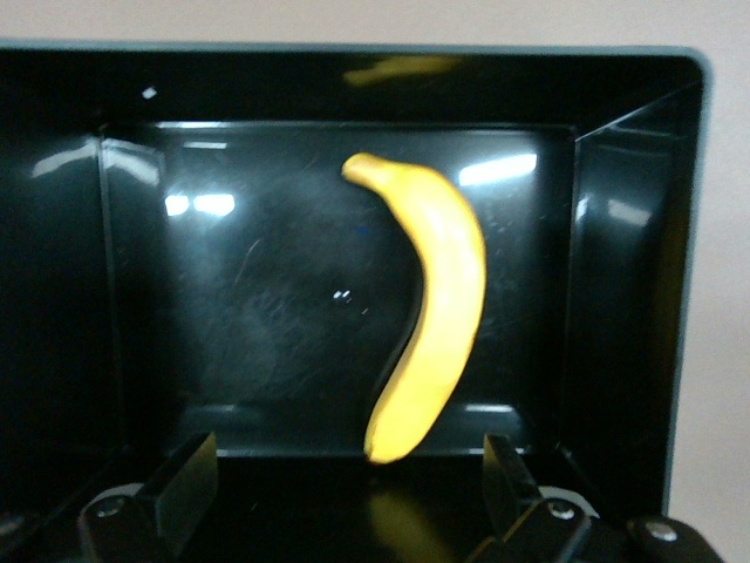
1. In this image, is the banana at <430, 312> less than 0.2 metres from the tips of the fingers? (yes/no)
Yes
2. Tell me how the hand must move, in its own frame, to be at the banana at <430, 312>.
0.039 metres right; 0.039 metres up; 0.096 metres forward
